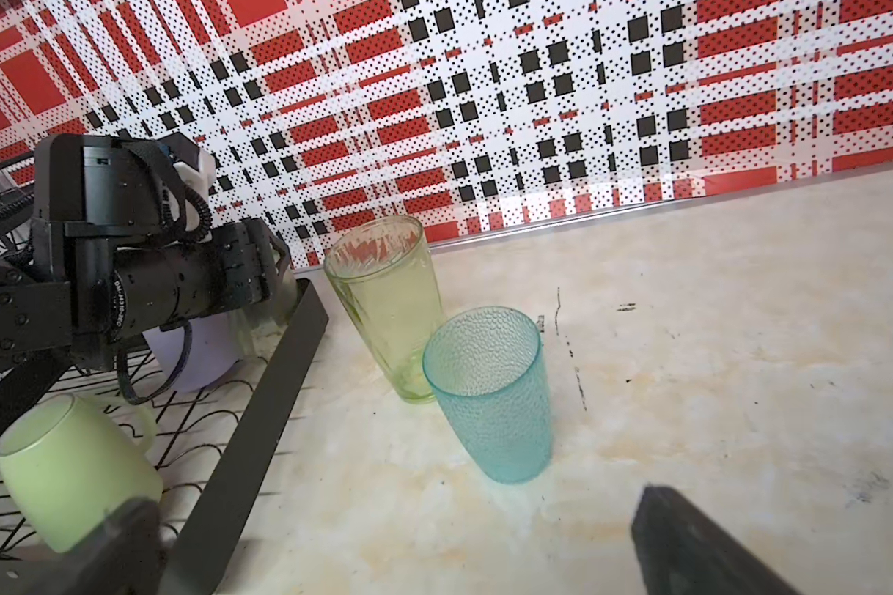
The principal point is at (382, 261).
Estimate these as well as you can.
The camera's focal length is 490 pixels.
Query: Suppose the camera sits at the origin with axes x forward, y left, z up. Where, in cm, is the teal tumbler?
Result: 31.4, -7.7, -10.8
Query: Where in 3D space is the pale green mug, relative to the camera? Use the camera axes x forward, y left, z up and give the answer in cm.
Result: 35.8, 23.3, -14.5
